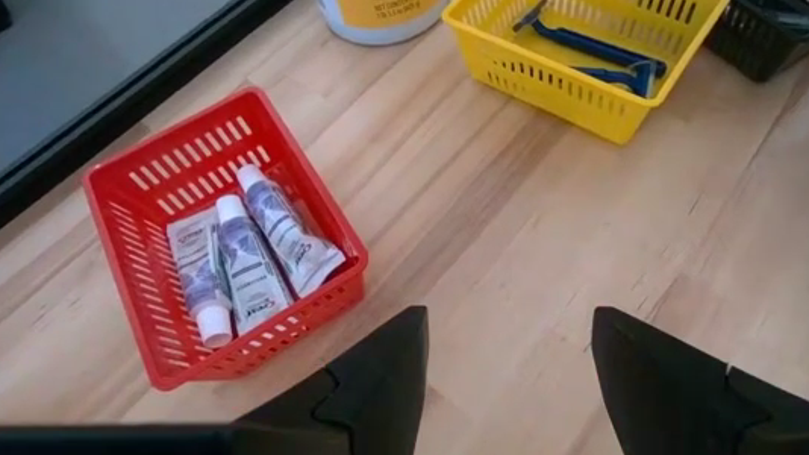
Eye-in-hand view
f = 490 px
(1) Quick check: fingertips to the red bin @ (221, 258), along the approach axis, how far?
(A) 17.7 centimetres
(B) 10.5 centimetres
Solution: (A) 17.7 centimetres
(2) Is the red bin @ (221, 258) left or right of the gripper, and by how much?
(A) right 16.0 centimetres
(B) left 16.0 centimetres
Solution: (B) left 16.0 centimetres
